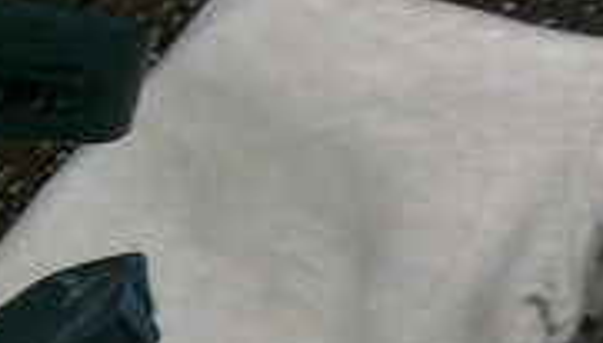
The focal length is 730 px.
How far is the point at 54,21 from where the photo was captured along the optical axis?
13.0 centimetres

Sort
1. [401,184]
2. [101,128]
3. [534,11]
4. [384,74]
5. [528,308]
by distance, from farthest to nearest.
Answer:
[534,11] → [384,74] → [401,184] → [528,308] → [101,128]

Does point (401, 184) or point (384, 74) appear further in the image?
point (384, 74)

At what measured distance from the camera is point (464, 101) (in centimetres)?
25.7

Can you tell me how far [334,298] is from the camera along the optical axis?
0.243 metres

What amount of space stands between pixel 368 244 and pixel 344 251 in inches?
0.40

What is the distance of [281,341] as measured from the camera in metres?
0.246

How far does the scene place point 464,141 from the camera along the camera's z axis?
0.243 metres

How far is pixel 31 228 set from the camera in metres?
0.300

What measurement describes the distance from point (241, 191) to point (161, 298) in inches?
1.84

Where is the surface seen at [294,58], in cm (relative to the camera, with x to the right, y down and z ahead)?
(-0.1, -4.4, 29.7)

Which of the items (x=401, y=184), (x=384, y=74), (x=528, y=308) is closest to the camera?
(x=528, y=308)

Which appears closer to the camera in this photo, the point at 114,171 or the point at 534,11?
the point at 114,171

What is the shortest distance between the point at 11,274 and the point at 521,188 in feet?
0.630

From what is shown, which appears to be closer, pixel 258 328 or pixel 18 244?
pixel 258 328

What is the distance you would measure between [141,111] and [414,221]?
0.124 metres

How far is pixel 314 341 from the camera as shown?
9.49 inches

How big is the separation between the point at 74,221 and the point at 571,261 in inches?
7.35

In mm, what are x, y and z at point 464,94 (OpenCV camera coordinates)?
(59, -28, 259)

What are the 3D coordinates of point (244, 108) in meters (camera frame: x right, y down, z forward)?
(-0.020, -0.024, 0.289)

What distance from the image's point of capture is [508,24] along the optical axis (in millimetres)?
276

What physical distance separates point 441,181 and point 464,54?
6.2 centimetres

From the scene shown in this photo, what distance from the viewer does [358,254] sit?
0.794ft
